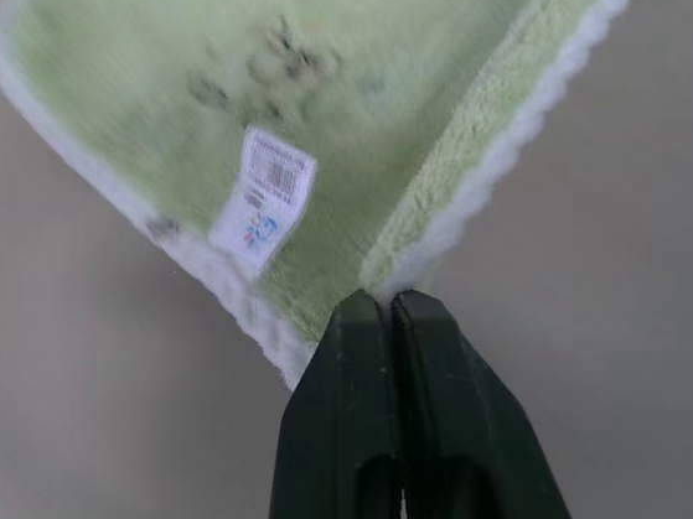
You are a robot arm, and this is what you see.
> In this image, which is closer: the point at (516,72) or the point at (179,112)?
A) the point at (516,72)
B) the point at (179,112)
A
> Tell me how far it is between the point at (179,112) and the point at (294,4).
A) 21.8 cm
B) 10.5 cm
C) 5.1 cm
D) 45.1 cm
C
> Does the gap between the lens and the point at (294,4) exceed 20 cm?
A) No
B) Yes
A
